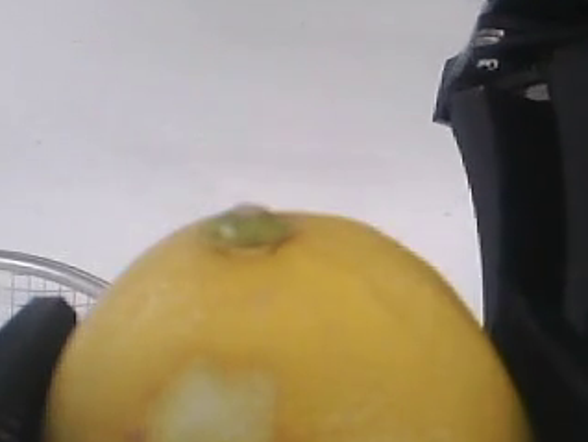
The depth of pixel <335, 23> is 617mm.
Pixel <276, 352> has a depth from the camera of 86mm.
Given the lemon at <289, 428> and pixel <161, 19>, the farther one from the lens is pixel <161, 19>.
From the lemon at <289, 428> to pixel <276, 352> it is 7mm.
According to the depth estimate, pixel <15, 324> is 106mm from the camera.
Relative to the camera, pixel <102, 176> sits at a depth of 484mm.
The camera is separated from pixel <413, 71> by 577mm.
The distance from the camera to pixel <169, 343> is 89mm.
